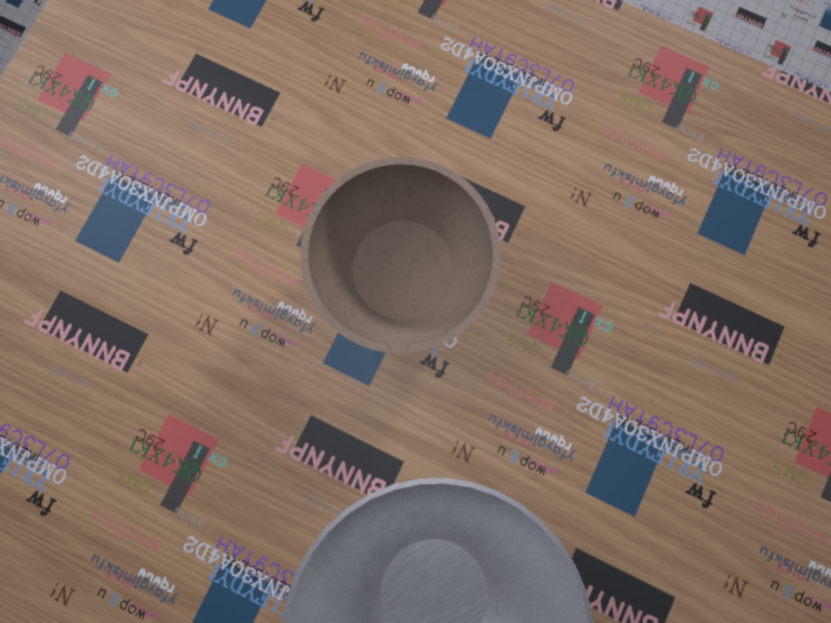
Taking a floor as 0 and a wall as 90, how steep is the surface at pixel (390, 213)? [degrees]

58 deg.

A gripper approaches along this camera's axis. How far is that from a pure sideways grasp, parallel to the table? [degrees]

83 deg.

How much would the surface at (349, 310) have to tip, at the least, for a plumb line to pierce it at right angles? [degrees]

64 deg.

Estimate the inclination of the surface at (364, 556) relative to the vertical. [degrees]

52 deg.

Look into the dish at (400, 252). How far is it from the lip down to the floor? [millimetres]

51 millimetres.

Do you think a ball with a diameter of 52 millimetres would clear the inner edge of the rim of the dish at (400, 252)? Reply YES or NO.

YES.

